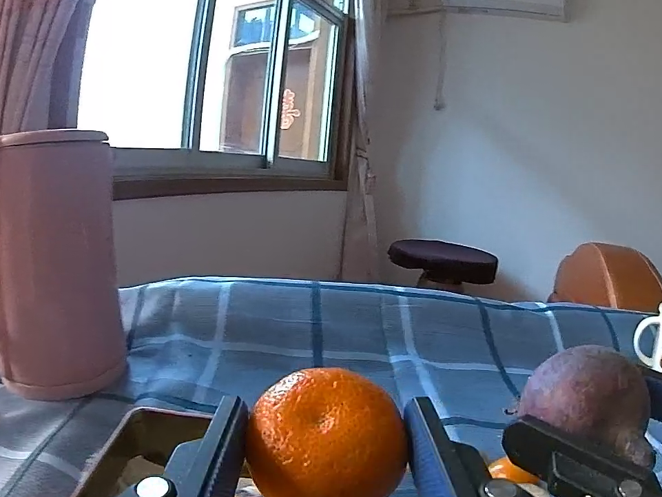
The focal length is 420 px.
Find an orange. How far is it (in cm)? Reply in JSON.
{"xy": [327, 436], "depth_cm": 10.1}
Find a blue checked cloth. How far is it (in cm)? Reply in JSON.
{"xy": [201, 340], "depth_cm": 42.3}
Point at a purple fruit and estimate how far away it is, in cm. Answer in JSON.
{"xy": [587, 389], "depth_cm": 10.9}
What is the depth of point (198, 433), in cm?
24.7
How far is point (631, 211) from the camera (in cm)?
198.7
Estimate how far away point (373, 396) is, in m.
0.111
